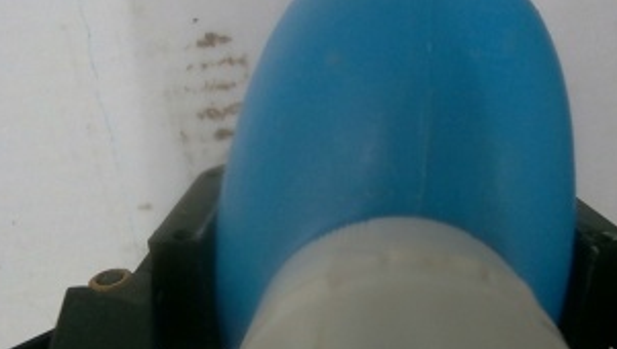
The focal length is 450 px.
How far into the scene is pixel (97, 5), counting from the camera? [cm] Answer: approximately 21.8 cm
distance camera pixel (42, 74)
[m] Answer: approximately 0.231 m
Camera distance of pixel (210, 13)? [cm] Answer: approximately 21.4 cm
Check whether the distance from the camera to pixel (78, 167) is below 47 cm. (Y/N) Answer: Y
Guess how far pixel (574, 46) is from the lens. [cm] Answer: approximately 20.0 cm
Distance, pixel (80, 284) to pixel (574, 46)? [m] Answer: approximately 0.288 m
